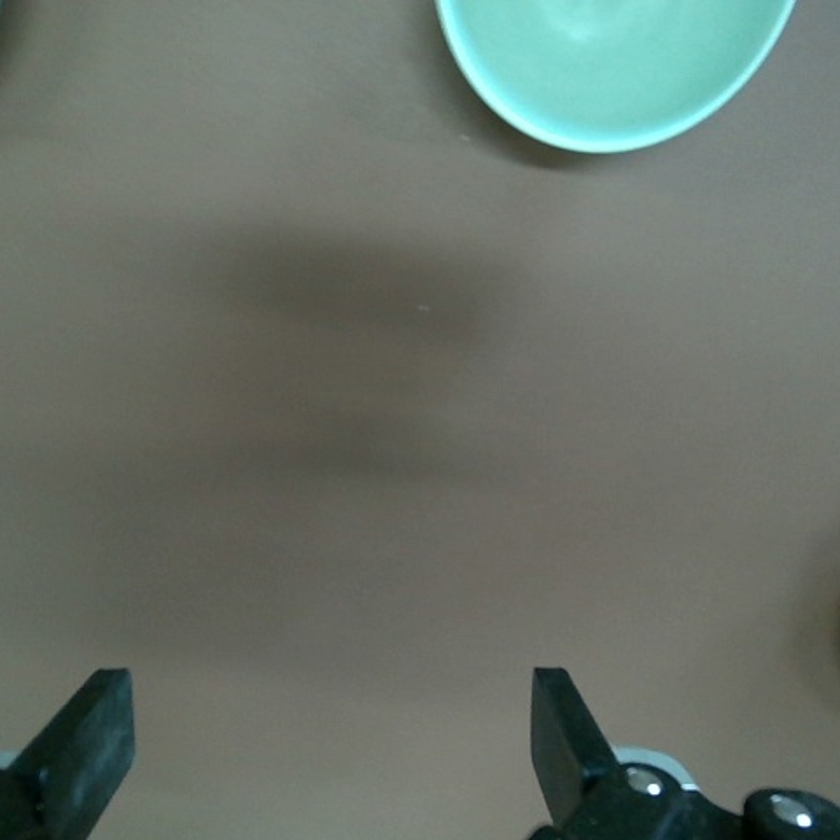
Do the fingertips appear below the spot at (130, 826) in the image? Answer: no
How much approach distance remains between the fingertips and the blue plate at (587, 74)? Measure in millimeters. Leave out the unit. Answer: 144
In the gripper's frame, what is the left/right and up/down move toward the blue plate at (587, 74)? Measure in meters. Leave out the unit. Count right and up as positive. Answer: (0.101, 0.202)
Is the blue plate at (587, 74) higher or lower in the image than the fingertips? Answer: higher
